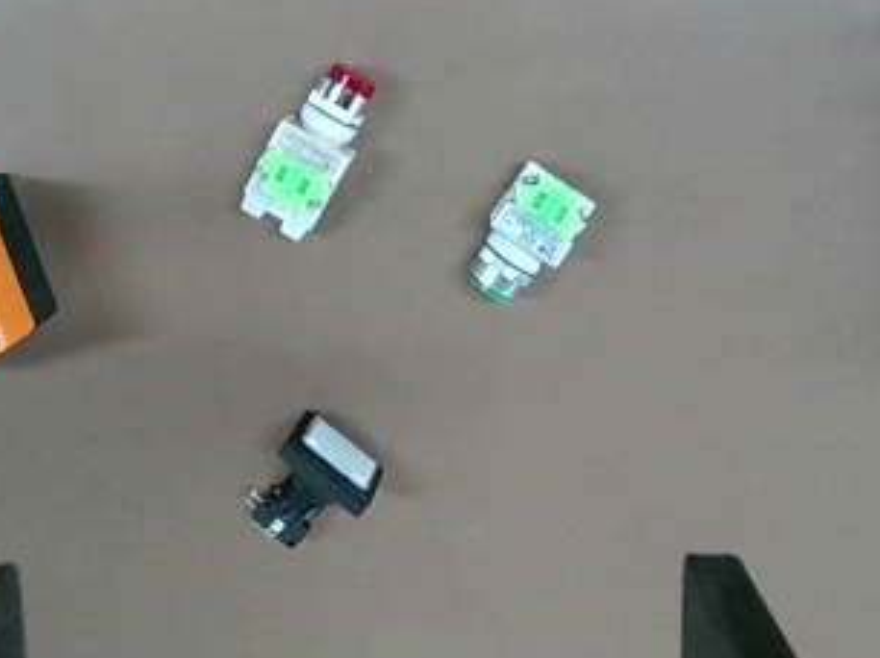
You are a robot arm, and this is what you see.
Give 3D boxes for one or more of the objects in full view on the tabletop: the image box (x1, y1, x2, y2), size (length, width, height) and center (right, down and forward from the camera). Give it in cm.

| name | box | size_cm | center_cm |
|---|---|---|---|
| black electrical connector | [248, 410, 384, 548] | [6.6, 5.0, 3.4] | [-6.5, 7.8, 57.2] |

